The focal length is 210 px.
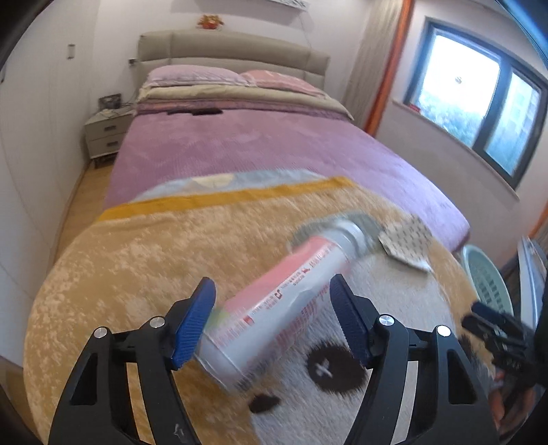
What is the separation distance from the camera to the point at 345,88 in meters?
2.145

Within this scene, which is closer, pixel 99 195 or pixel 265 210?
pixel 265 210

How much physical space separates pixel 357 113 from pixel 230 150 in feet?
6.716

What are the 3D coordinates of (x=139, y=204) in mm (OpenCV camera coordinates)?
(-147, -25, 196)

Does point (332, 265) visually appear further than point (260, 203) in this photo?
No

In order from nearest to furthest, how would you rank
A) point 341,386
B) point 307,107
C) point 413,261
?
point 341,386, point 413,261, point 307,107

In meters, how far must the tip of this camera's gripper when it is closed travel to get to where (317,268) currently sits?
0.029

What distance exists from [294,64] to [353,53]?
95.9 centimetres

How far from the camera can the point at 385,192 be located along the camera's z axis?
2.563 ft

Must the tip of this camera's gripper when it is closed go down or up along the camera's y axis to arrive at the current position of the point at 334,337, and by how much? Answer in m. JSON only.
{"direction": "down", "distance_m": 0.054}

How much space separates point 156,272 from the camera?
145 millimetres

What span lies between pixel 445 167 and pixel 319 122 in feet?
4.217

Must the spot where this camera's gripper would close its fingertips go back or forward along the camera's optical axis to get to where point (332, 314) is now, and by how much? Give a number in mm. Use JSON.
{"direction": "forward", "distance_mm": 30}

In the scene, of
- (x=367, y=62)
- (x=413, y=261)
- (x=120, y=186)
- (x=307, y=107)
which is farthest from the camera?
(x=367, y=62)

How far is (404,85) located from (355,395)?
2.564 m

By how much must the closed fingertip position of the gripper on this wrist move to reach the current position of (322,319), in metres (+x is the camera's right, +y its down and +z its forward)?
(0.039, 0.040, 0.026)

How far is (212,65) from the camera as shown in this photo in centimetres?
131.3

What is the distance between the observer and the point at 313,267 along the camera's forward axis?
13.3 cm

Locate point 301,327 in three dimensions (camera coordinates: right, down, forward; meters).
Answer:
(0.017, 0.061, 0.117)

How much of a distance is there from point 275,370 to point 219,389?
0.137 ft

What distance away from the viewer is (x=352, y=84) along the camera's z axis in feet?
6.662

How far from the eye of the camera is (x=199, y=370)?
0.110 metres

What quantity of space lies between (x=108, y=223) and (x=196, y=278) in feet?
0.391

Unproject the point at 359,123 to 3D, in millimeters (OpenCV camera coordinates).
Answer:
(990, -1201, 2098)

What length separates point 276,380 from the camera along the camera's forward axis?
11.7 centimetres

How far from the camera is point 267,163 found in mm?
723

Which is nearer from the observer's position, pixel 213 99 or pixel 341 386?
pixel 341 386
